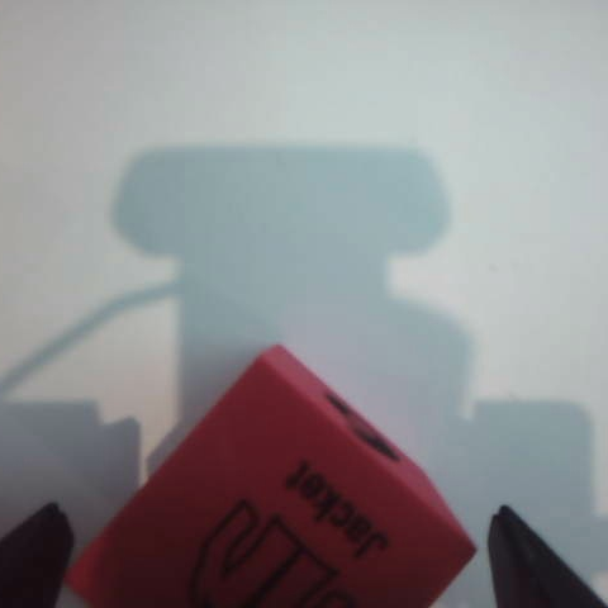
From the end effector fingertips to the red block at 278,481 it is 0.7 cm.
